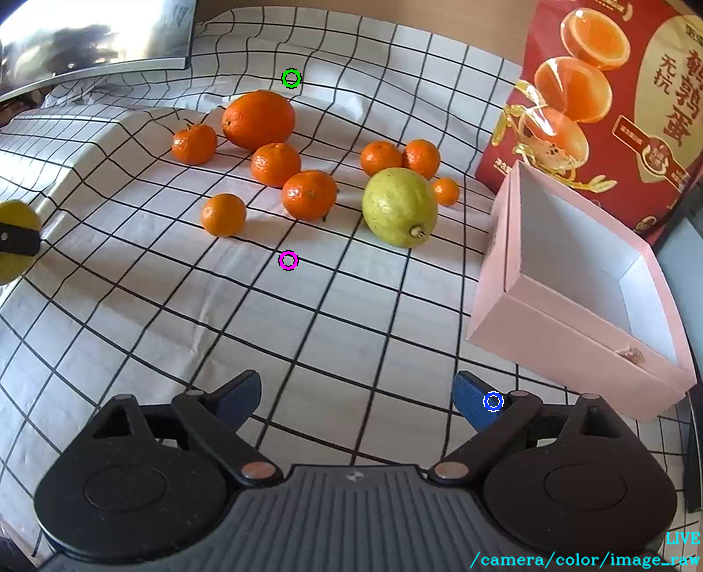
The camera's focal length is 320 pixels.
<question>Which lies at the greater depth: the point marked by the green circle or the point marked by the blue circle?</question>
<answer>The point marked by the green circle.</answer>
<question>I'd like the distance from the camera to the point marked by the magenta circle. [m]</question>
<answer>0.230 m.</answer>
